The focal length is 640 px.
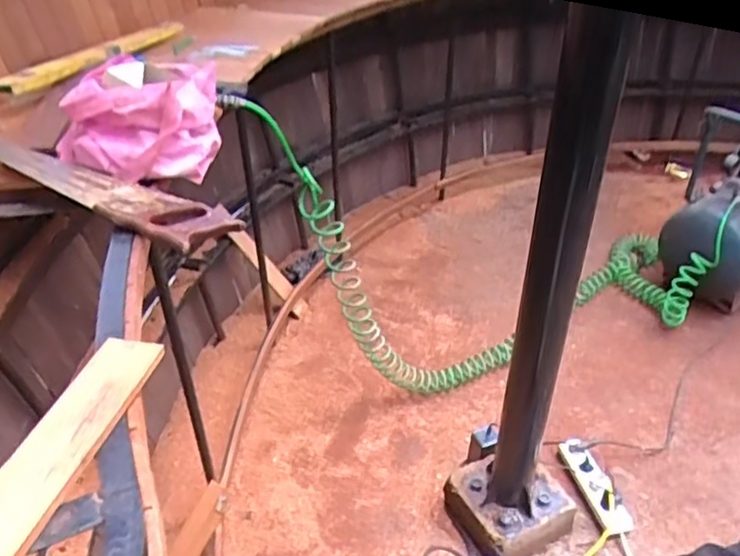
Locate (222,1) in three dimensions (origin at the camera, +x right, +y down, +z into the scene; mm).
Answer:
(-458, -860, 2004)

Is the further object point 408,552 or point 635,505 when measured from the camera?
point 635,505

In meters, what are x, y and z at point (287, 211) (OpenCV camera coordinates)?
(-0.295, -0.239, 2.319)

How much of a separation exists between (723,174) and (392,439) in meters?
1.39

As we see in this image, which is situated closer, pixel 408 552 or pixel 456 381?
pixel 408 552

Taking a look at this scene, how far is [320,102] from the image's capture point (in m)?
2.27

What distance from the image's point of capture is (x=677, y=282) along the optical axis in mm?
1914

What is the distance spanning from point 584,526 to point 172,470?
94.8 centimetres

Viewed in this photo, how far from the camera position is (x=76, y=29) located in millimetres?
1452

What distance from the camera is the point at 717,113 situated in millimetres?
1910

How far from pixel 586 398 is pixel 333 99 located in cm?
132.2

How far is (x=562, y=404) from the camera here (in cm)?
174.9

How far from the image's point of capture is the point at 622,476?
61.36 inches

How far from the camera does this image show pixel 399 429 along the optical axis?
166.5 centimetres

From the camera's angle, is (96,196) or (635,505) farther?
(635,505)

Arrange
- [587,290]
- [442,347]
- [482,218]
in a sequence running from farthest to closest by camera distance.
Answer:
1. [482,218]
2. [587,290]
3. [442,347]

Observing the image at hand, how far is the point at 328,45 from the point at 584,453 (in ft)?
4.58

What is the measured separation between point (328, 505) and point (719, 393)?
1139 millimetres

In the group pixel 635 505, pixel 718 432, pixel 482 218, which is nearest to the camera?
pixel 635 505

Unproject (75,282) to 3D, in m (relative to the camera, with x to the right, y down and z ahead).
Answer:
(-0.658, 0.011, 1.438)

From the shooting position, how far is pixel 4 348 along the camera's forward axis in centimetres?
112.4

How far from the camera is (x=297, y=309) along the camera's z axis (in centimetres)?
202.5

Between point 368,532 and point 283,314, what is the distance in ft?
2.52
